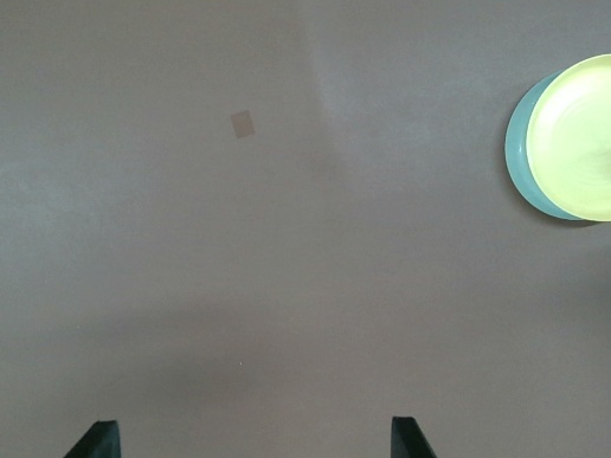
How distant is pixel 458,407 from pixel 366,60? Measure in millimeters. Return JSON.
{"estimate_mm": 449}

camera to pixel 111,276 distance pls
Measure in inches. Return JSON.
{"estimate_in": 22.9}

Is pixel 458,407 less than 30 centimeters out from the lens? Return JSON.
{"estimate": false}

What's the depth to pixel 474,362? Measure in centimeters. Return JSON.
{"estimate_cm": 58.0}

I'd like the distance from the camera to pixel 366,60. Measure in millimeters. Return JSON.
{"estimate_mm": 565}

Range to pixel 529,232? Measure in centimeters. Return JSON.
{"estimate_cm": 57.2}

